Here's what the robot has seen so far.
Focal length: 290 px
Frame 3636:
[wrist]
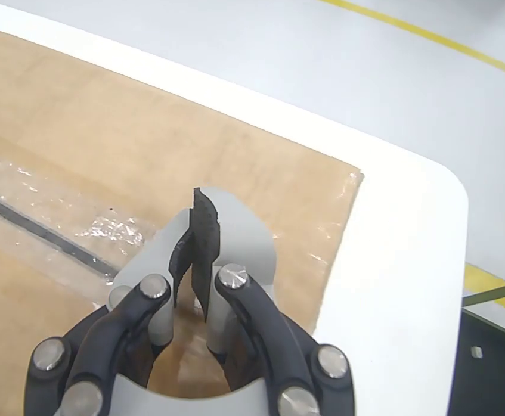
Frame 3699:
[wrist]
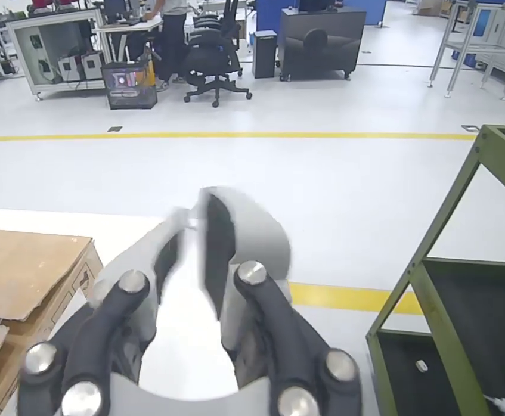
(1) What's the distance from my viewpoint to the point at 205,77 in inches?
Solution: 115.2 inches.
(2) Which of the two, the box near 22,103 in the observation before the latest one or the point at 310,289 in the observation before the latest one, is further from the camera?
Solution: The box near 22,103 in the observation before the latest one.
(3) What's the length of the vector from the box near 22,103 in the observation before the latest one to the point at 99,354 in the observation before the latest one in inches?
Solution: 7.4 inches.
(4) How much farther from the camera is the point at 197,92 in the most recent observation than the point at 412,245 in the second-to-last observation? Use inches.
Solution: 97.9 inches.
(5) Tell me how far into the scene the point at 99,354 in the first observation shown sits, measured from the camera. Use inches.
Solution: 2.4 inches.
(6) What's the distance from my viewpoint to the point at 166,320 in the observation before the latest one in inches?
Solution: 3.2 inches.
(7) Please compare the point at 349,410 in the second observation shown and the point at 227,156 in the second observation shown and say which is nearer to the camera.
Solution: The point at 349,410 in the second observation shown.
